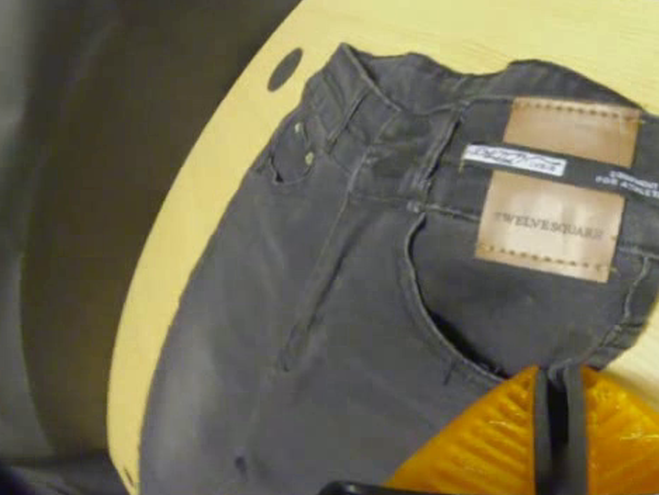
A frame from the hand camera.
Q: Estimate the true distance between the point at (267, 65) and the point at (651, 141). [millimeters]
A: 456 mm
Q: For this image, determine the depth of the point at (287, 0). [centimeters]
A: 51.8 cm
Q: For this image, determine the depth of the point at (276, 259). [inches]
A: 12.1 in
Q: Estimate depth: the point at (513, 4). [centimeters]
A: 22.7 cm
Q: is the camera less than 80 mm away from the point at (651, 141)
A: No
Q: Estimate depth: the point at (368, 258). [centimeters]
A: 23.5 cm
